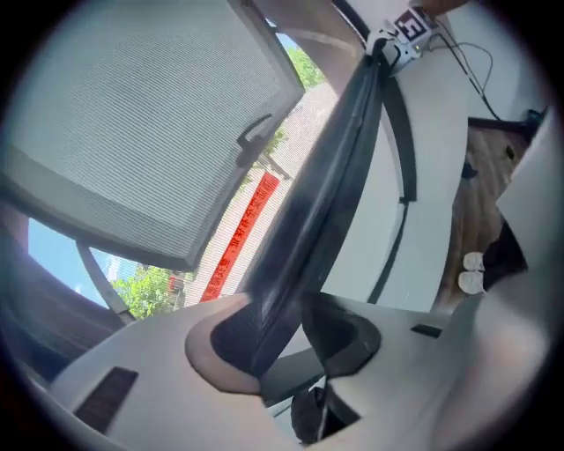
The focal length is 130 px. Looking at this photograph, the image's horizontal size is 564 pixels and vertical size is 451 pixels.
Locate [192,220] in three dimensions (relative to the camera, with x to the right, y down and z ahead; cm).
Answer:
(-24.9, -1.0, 32.9)

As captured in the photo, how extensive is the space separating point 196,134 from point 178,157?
0.08m

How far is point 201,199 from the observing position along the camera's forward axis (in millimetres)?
332

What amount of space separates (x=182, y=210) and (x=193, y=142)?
7.03 inches

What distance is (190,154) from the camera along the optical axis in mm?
276

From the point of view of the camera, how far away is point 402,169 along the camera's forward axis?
56.1 centimetres

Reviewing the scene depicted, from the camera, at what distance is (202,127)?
26.9 cm

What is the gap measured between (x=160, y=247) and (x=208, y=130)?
1.099 ft

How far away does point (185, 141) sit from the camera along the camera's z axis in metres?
0.26

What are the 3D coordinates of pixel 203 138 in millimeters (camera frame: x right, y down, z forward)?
(-207, -224, 284)

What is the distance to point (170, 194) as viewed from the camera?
27.1 cm

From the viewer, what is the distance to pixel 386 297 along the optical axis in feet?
1.96

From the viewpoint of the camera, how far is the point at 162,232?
0.913ft

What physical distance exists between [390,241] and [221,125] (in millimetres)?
1013

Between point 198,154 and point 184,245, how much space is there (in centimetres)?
24.9

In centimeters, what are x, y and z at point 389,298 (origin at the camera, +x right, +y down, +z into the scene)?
(61.1, 42.2, 58.1)

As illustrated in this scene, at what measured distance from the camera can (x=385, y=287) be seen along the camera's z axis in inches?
24.61
